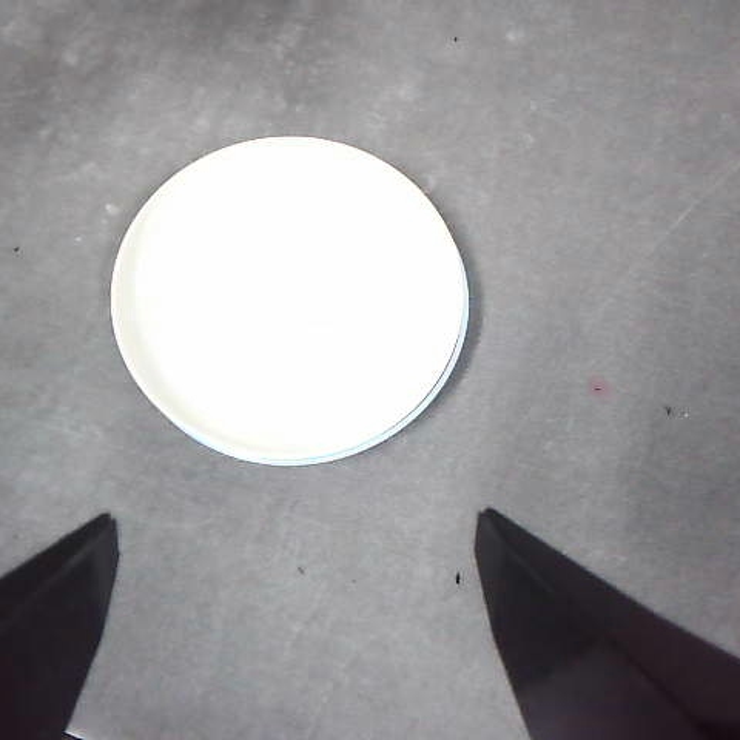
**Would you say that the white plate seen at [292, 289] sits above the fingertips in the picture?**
yes

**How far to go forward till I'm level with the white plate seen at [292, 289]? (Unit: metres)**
approx. 0.315 m

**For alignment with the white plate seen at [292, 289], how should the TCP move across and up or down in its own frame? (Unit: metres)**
left: 0.003 m and down: 0.038 m

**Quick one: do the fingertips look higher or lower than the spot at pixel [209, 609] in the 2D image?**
higher

